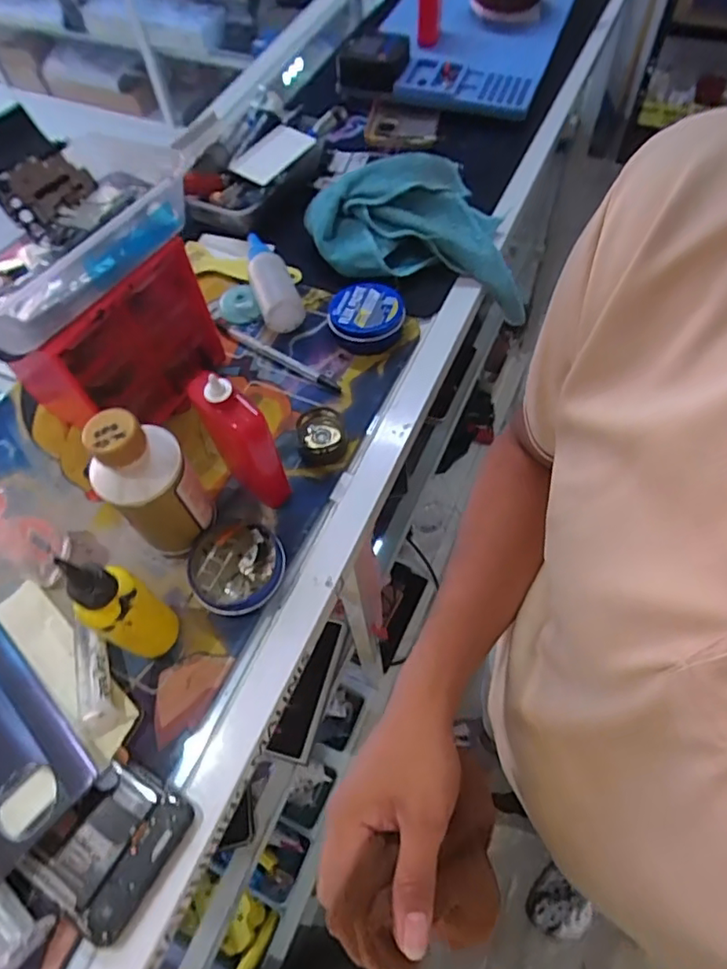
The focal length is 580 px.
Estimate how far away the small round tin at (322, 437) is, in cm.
44.7
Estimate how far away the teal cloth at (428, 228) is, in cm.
54.7
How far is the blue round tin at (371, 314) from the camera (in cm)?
50.3
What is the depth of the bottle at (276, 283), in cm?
53.0
